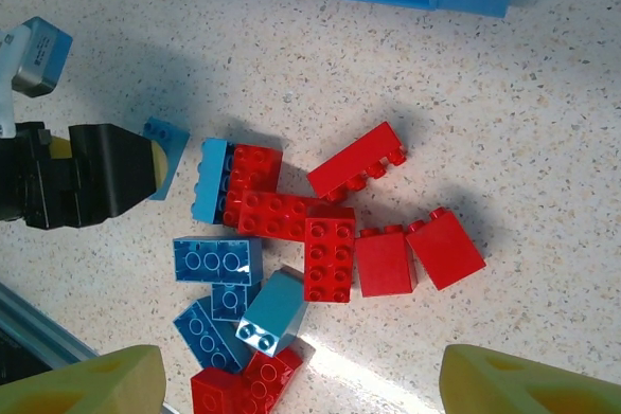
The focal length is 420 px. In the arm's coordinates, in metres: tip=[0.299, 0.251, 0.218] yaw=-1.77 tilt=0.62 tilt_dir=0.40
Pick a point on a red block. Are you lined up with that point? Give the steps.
Red block: at (343, 174)
Going straight down, the gripper lands at: (405, 277)
Gap right in the image ~ -0.039 m
Gap up in the image ~ 0.066 m
Image right, in the arm's axes = (cos(yaw), sin(yaw)) = (cos(-1.77), sin(-1.77)) = (-0.198, -0.980)
Image up, in the arm's axes = (-sin(yaw), cos(yaw)) = (0.980, -0.198)
Move = gap right * image right + gap up * image up = -0.039 * (-0.198, -0.980) + 0.066 * (0.980, -0.198) = (0.072, 0.025) m
Target = tip + move = (0.299, 0.251) + (0.072, 0.025) = (0.371, 0.276) m
Length of the move = sqrt(0.072**2 + 0.025**2) = 0.076 m
Lined up (within 0.02 m)? 0.076 >= 0.02, so no
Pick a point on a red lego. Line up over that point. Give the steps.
Red lego: at (330, 225)
Going straight down, the gripper lands at: (405, 277)
Gap right in the image ~ -0.044 m
Gap up in the image ~ 0.033 m
Image right, in the arm's axes = (cos(yaw), sin(yaw)) = (cos(-1.77), sin(-1.77)) = (-0.198, -0.980)
Image up, in the arm's axes = (-sin(yaw), cos(yaw)) = (0.980, -0.198)
Move = gap right * image right + gap up * image up = -0.044 * (-0.198, -0.980) + 0.033 * (0.980, -0.198) = (0.041, 0.037) m
Target = tip + move = (0.299, 0.251) + (0.041, 0.037) = (0.340, 0.288) m
Length of the move = sqrt(0.041**2 + 0.037**2) = 0.055 m
Already lined up (within 0.02 m)? 0.055 >= 0.02, so no
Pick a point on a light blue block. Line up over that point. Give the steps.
Light blue block: at (268, 327)
Going straight down, the gripper lands at: (405, 277)
Gap right in the image ~ -0.092 m
Gap up in the image ~ -0.038 m
Image right, in the arm's axes = (cos(yaw), sin(yaw)) = (cos(-1.77), sin(-1.77)) = (-0.198, -0.980)
Image up, in the arm's axes = (-sin(yaw), cos(yaw)) = (0.980, -0.198)
Move = gap right * image right + gap up * image up = -0.092 * (-0.198, -0.980) + (-0.038) * (0.980, -0.198) = (-0.019, 0.098) m
Target = tip + move = (0.299, 0.251) + (-0.019, 0.098) = (0.280, 0.349) m
Length of the move = sqrt((-0.019)**2 + 0.098**2) = 0.100 m
Already lined up (within 0.02 m)? 0.100 >= 0.02, so no
